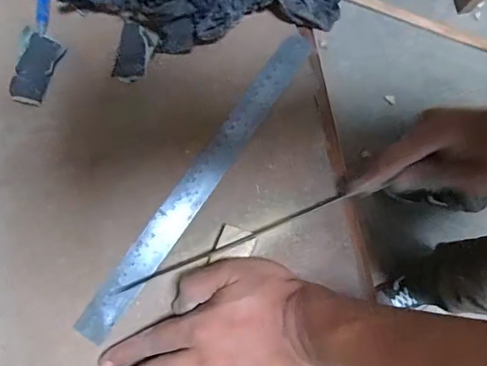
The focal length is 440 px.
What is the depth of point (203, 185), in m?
0.385
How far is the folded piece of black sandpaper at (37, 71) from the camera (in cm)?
39.0
